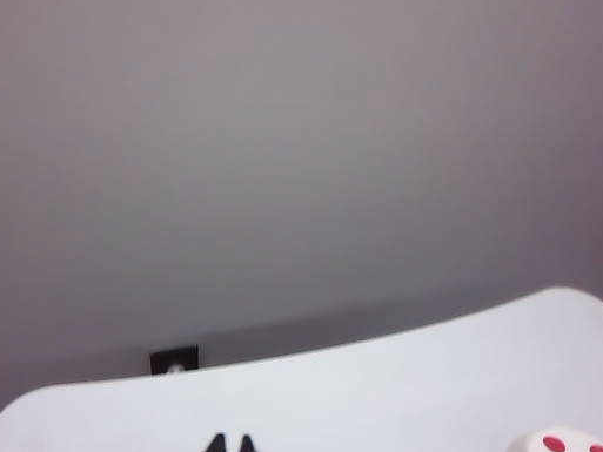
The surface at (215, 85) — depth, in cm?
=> Close to 73.4 cm.
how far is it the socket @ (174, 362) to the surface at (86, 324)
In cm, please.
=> About 17.7 cm, straight-line.
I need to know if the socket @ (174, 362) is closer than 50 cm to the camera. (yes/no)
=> No
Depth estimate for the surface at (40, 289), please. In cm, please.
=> 79.7 cm, roughly.
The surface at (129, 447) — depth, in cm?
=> Close to 45.0 cm.
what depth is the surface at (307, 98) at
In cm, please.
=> About 79.0 cm.
